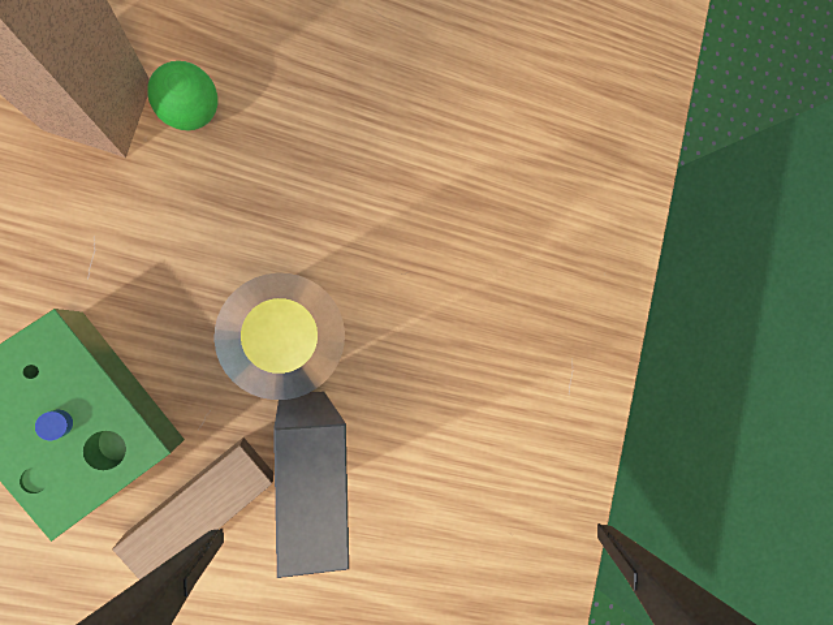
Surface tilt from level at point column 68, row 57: 90°
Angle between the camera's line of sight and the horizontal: 77°
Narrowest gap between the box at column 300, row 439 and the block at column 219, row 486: 0.2 inches
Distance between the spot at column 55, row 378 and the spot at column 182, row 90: 6.9 inches
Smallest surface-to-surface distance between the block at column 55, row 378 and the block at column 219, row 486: 0.9 inches
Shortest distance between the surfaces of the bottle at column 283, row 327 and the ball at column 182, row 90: 4.3 inches
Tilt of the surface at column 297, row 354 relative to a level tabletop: 0°
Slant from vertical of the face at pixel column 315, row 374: 31°
